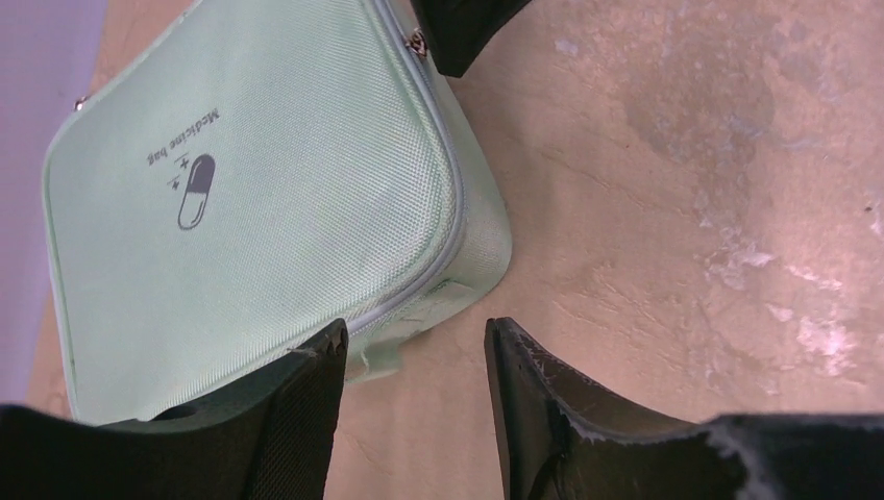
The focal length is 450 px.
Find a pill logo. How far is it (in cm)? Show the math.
Pixel: (197, 188)
Edges: (187, 229), (206, 154)
Size in the image = sqrt((206 - 187)^2 + (229 - 154)^2) = 77 px
True size ≈ 4.0 cm
Distance from the camera = focal length * true size / size in the image = 450 * 4.0 / 77 = 23.4 cm
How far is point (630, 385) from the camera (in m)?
0.215
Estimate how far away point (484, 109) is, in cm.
27.1
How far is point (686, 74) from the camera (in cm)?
22.6
